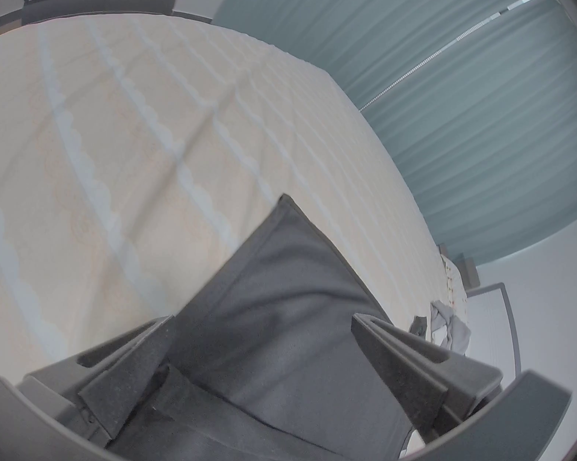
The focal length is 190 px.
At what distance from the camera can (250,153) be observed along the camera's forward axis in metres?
0.213

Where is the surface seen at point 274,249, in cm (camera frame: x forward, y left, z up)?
(18.2, 1.3, -1.8)

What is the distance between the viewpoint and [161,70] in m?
0.161

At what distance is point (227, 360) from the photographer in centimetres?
11.7

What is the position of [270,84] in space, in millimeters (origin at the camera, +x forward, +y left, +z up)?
(334, 29, 300)

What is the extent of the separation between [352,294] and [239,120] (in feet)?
0.882

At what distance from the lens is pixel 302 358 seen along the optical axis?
16.1cm

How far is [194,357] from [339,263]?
19.4 cm

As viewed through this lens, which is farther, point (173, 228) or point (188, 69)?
point (188, 69)

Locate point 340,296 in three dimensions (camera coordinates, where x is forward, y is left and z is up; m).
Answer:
(0.226, -0.064, -0.080)

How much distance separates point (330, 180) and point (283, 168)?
0.118 m

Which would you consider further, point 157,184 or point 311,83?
point 311,83

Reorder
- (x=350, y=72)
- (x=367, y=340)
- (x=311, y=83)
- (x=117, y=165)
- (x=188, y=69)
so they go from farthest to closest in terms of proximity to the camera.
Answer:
(x=350, y=72) → (x=311, y=83) → (x=188, y=69) → (x=117, y=165) → (x=367, y=340)

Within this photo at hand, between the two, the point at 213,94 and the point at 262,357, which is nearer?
the point at 262,357

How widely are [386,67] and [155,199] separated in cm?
165.0

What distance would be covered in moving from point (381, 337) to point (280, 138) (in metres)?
0.274

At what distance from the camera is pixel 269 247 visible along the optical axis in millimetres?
179

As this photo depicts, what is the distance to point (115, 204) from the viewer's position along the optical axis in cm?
10.0

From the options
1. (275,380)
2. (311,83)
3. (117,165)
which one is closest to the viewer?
(117,165)

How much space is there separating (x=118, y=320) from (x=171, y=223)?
78 mm

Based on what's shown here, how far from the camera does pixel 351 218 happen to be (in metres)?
0.332

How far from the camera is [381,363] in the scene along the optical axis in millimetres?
68

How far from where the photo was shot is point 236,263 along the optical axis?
150mm
